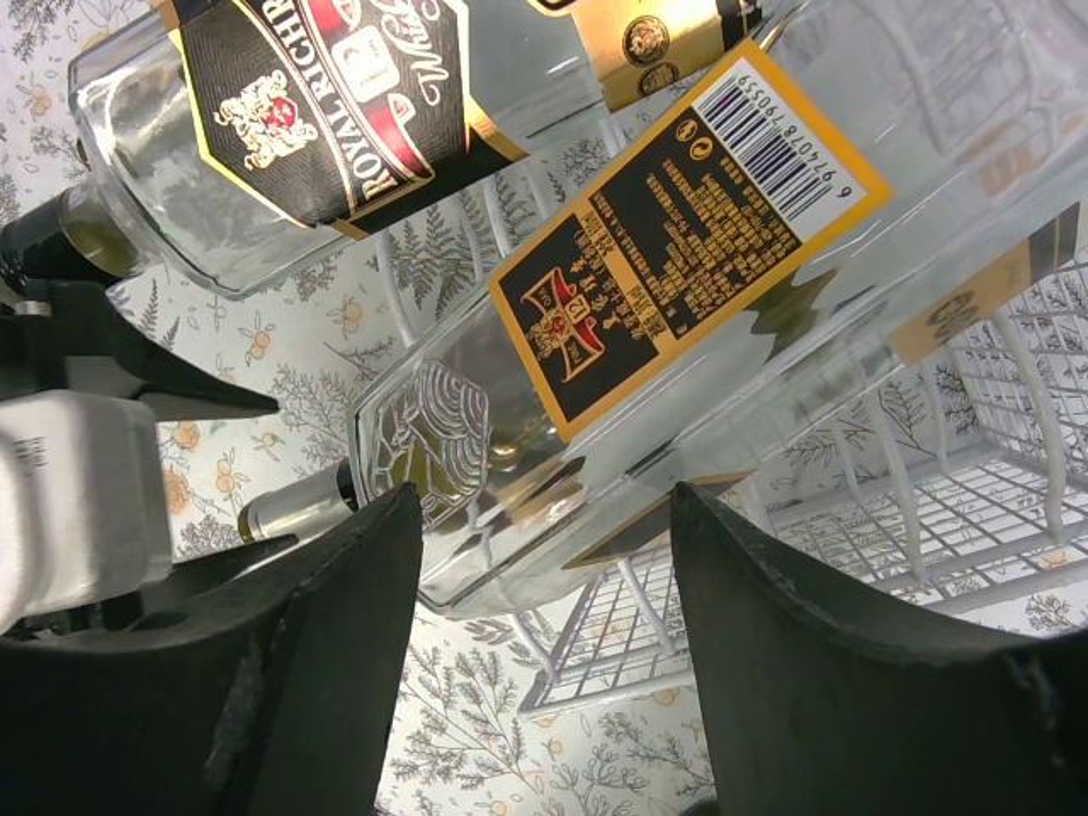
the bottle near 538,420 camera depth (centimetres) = 13.9
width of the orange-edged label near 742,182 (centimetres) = 3.9
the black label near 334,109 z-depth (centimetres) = 14.9
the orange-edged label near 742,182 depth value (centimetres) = 12.2
